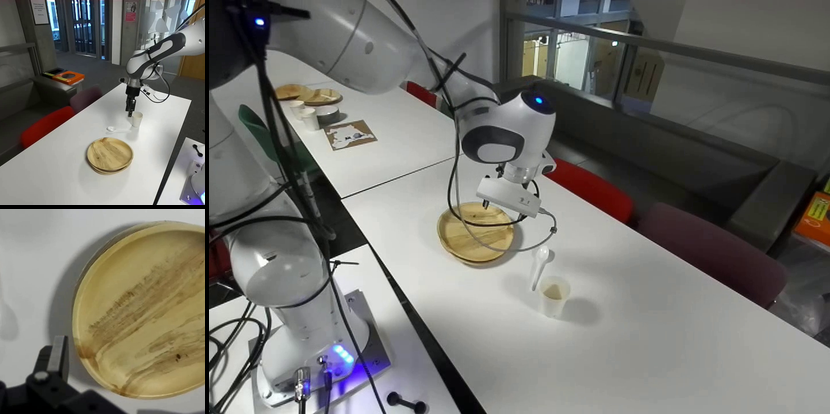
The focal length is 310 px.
Please report how much more distance separates the camera from pixel (175, 267) than from pixel (39, 367). [centimetres]
Answer: around 25.6cm
Please report how much more distance separates the camera from pixel (103, 228) than from pixel (55, 371). [centimetres]
Answer: around 24.8cm
Please report how much more distance separates the camera from pixel (191, 317) than from pixel (46, 360). [centimetres]
Answer: around 28.7cm
Quick one: depth of the round wooden plates @ (160, 285), in centimetres?
Answer: around 39.5cm
If I'm looking through this camera, how far away is pixel (127, 301), in centimetres?
Answer: around 39.7cm
Please estimate how far the round wooden plates @ (160, 285) lies from pixel (127, 301). [centimetres]
Answer: around 4.6cm
